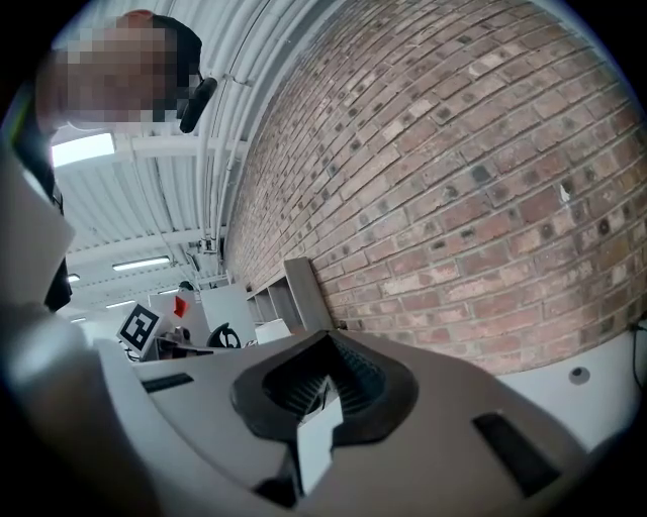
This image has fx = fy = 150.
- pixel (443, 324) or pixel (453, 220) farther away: pixel (443, 324)
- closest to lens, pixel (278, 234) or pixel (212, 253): pixel (278, 234)
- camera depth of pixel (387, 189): 40.3 centimetres
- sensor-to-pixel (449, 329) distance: 33.1 centimetres
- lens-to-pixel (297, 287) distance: 62.8 centimetres
